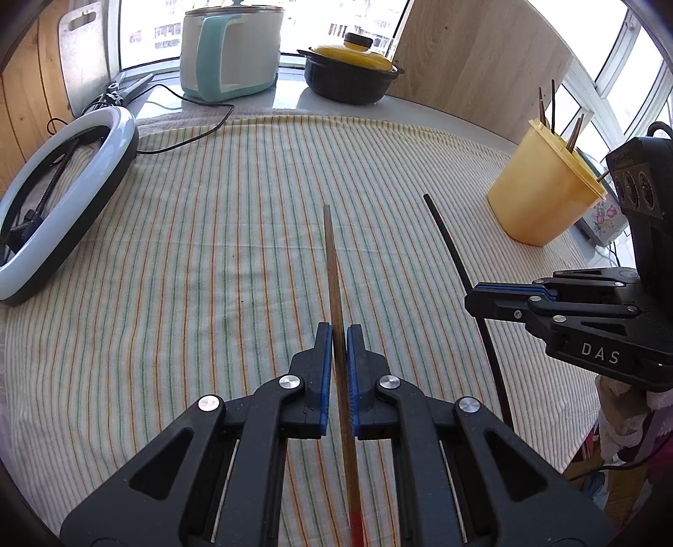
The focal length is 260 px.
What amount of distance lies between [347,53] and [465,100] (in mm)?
360

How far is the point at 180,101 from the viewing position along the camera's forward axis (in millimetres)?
284

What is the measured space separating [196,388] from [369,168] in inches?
10.29

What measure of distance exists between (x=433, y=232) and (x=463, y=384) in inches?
5.80

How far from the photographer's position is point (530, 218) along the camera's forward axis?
0.251 meters

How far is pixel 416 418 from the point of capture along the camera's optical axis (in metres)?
0.061

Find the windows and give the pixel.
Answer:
[294,25]

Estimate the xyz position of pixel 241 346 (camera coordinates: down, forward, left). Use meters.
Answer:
(0.049, 0.146, 0.059)

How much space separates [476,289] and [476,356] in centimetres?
7.4

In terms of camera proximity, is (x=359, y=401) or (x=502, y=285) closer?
(x=359, y=401)

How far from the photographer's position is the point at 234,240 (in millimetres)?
183

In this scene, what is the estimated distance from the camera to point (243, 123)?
0.866 feet

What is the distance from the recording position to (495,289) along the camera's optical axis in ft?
0.460

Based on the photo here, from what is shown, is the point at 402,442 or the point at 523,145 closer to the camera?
the point at 402,442

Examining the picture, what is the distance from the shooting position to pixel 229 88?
0.917 ft

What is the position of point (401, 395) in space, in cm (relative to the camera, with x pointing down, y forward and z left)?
(4.0, 7.2, -2.0)

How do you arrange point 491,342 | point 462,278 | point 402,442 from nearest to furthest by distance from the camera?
1. point 402,442
2. point 491,342
3. point 462,278

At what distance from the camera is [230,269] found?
0.170m
